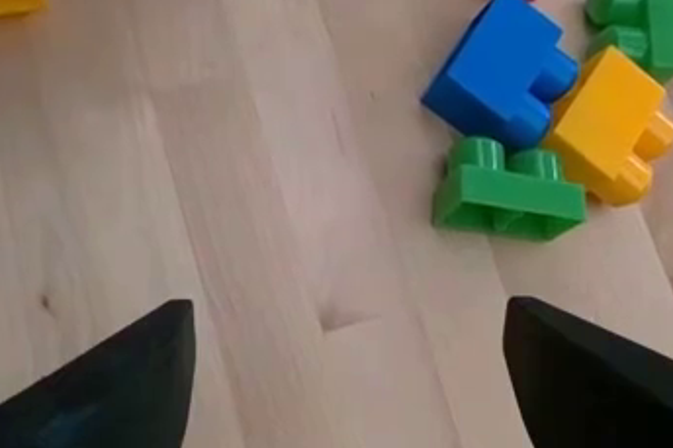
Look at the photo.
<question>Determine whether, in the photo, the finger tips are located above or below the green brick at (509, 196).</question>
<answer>Below.</answer>
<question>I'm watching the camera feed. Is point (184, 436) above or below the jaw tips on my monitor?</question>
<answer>Below.</answer>
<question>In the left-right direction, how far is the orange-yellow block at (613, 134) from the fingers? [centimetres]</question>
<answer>Right 14.1 cm.</answer>
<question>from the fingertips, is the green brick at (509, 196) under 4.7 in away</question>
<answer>No.</answer>
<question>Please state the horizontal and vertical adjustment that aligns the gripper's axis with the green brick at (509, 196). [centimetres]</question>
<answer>Right 8.3 cm and down 3.4 cm.</answer>
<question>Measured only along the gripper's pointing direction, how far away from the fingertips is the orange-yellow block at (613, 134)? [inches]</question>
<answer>Around 8.2 in.</answer>
